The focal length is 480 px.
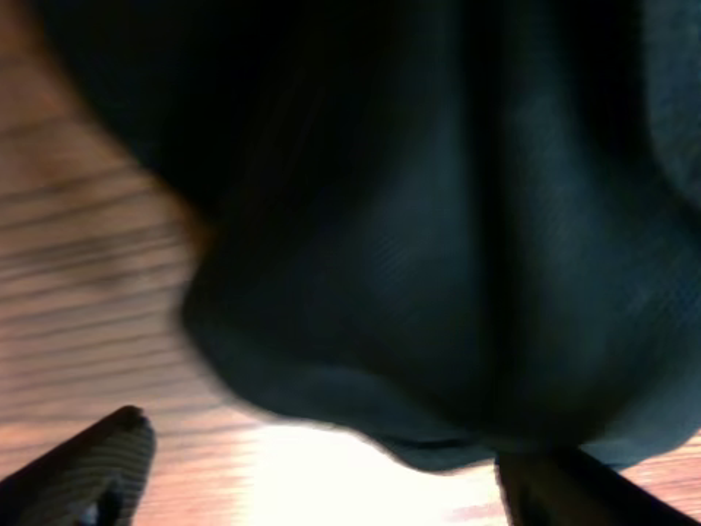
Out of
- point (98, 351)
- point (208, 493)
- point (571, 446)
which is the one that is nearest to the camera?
point (571, 446)

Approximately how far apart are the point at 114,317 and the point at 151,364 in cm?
1.7

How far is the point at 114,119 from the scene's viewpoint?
0.09 meters

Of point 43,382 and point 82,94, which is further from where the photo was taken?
point 43,382

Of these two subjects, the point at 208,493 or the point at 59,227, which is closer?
the point at 59,227

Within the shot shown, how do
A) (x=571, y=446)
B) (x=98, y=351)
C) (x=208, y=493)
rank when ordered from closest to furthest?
(x=571, y=446)
(x=98, y=351)
(x=208, y=493)

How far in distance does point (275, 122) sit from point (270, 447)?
0.332 ft

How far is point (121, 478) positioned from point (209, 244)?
5.0 cm

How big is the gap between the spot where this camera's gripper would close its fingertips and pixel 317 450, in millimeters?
61

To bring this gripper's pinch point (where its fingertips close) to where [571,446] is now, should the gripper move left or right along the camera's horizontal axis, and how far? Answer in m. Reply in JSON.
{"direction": "right", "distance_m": 0.043}

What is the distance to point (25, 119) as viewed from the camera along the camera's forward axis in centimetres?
8.7

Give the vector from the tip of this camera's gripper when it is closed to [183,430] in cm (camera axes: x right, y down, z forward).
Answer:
(-4.3, 1.5, 4.1)

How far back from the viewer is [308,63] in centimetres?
8.7

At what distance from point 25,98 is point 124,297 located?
47 millimetres

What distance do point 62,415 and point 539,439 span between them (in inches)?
4.76

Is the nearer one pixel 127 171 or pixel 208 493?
pixel 127 171

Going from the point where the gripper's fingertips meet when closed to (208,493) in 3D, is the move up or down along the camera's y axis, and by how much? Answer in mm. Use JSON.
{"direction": "down", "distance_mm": 42}

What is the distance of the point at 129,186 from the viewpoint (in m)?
0.10

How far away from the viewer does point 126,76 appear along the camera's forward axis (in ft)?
0.28

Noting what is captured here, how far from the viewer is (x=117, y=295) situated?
0.11 m

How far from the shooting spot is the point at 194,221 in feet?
0.34

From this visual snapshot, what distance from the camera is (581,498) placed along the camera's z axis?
0.07m

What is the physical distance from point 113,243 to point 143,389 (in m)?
0.04

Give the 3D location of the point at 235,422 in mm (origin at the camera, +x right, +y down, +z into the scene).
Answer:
(-34, 47, 138)

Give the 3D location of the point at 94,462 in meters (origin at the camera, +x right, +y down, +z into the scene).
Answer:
(-0.040, 0.031, 0.071)

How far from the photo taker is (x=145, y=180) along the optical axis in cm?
9.7

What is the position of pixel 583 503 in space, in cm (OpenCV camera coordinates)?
(3.3, 3.4, 6.8)
